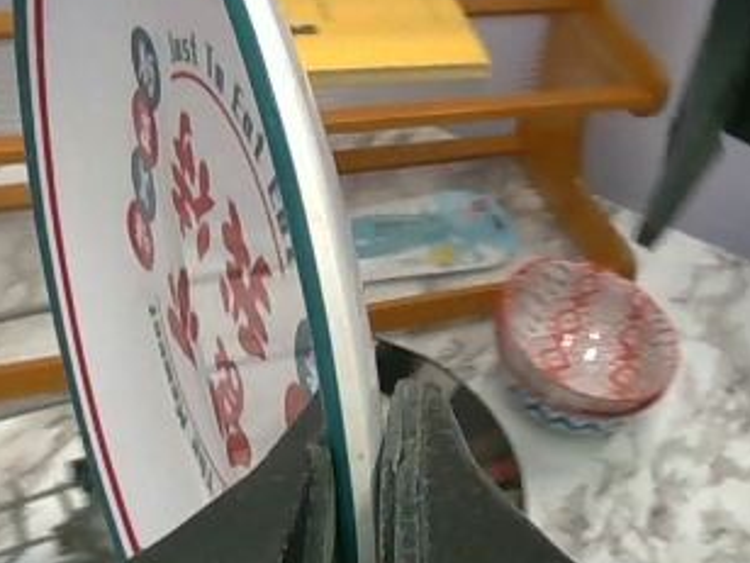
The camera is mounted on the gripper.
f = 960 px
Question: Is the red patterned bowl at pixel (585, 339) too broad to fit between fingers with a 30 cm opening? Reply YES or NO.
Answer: NO

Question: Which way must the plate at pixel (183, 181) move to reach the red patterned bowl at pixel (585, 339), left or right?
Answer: Right

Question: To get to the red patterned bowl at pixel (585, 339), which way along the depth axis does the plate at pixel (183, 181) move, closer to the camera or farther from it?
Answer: Farther

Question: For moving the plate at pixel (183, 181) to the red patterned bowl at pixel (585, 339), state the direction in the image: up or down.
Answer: Down

